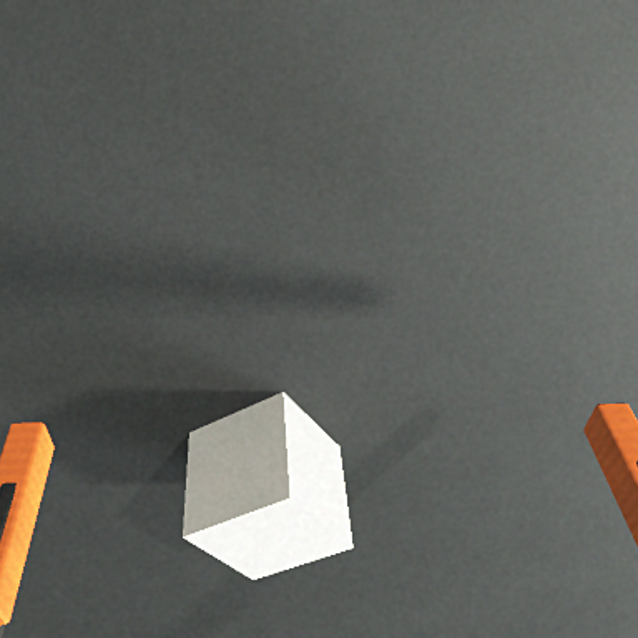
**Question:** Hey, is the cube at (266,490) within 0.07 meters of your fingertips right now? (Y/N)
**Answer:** Y

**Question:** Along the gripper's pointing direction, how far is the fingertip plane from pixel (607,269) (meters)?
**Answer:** Moving straight along its axis, the tool tip reaches the level of pixel (607,269) after 0.028 meters.

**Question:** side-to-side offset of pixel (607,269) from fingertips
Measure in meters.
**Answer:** Lining my fingers up with pixel (607,269) takes a sideways move of 0.060 meters right.

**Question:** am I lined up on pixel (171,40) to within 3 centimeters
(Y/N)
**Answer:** N

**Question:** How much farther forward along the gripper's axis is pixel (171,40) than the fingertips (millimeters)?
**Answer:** Looking down the gripper's axis, the fingertips are behind pixel (171,40) by 27 millimeters.

